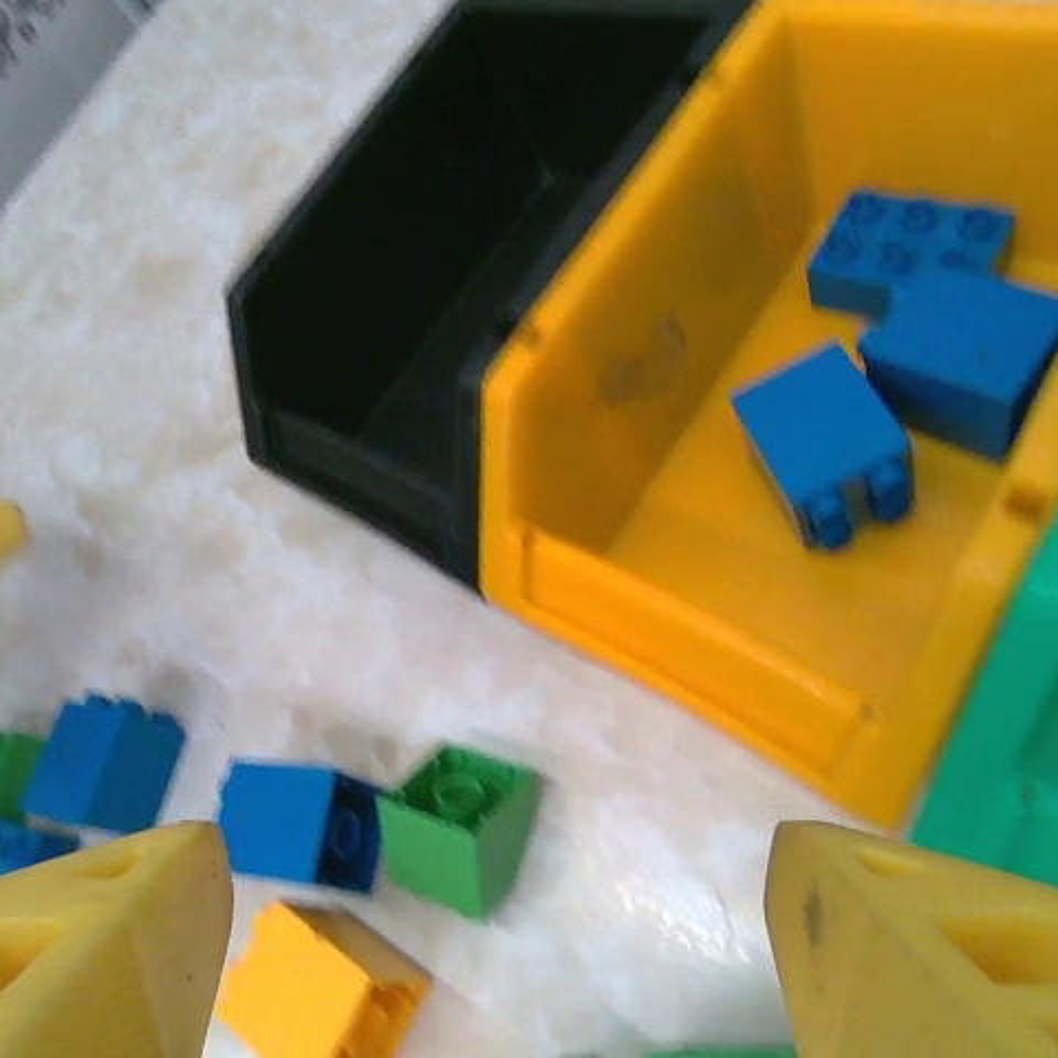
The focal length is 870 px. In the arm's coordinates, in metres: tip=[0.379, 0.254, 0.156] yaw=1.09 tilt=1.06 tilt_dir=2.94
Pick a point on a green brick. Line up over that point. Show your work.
Green brick: pixel (459, 827)
Spot straight below the gripper: (757, 967)
Offset right in the picture: about -0.069 m
Offset up in the picture: about 0.035 m
Picture right, in the arm's axes = (cos(yaw), sin(yaw)) = (cos(1.09), sin(1.09)) = (0.462, 0.887)
Picture up, in the arm's axes = (-sin(yaw), cos(yaw)) = (-0.887, 0.462)
Move = offset right * picture right + offset up * picture up = -0.069 * (0.462, 0.887) + 0.035 * (-0.887, 0.462) = (-0.063, -0.045) m
New position = tip + move = (0.379, 0.254) + (-0.063, -0.045) = (0.316, 0.209) m
Length of the move = sqrt((-0.063)^2 + (-0.045)^2) = 0.077 m
Lined up before moving (within 0.02 m)? 0.077 >= 0.02, so no
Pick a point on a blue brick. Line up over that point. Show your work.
Blue brick: pixel (285, 821)
Spot straight below the gripper: (757, 967)
Offset right in the picture: about -0.117 m
Offset up in the picture: about 0.039 m
Picture right, in the arm's axes = (cos(yaw), sin(yaw)) = (cos(1.09), sin(1.09)) = (0.462, 0.887)
Picture up, in the arm's axes = (-sin(yaw), cos(yaw)) = (-0.887, 0.462)
Move = offset right * picture right + offset up * picture up = -0.117 * (0.462, 0.887) + 0.039 * (-0.887, 0.462) = (-0.089, -0.086) m
New position = tip + move = (0.379, 0.254) + (-0.089, -0.086) = (0.290, 0.168) m
Length of the move = sqrt((-0.089)^2 + (-0.086)^2) = 0.124 m
Lined up before moving (within 0.02 m)? 0.124 >= 0.02, so no
